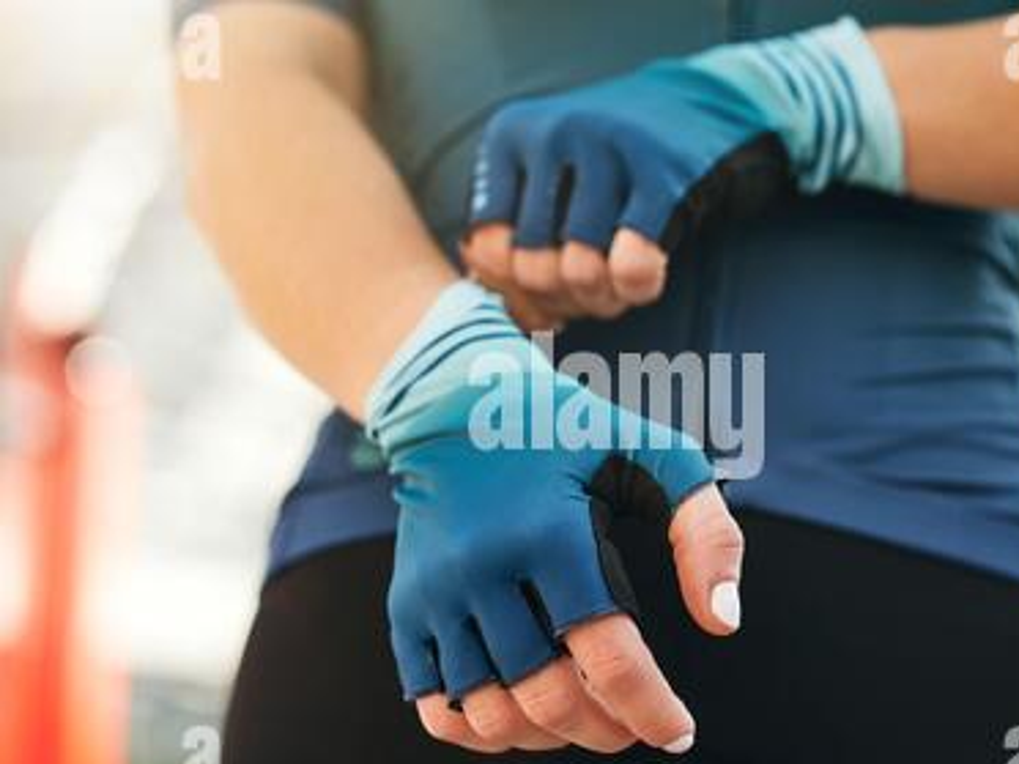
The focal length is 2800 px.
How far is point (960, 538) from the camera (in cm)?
105.4
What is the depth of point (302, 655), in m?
1.075
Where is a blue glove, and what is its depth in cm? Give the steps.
Location: (691, 141)
Opposite edges: (472, 190), (888, 97)
Size in pixels = √((888 − 472)² + (190 − 97)²) = 426 px
Real size ≈ 15.9 cm
Distance from the camera = focal length × real size / size in pixels = 2800 × 15.9 / 426 = 104.5 cm
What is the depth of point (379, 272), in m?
1.047
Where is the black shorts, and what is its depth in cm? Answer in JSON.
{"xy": [765, 702], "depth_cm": 104.7}
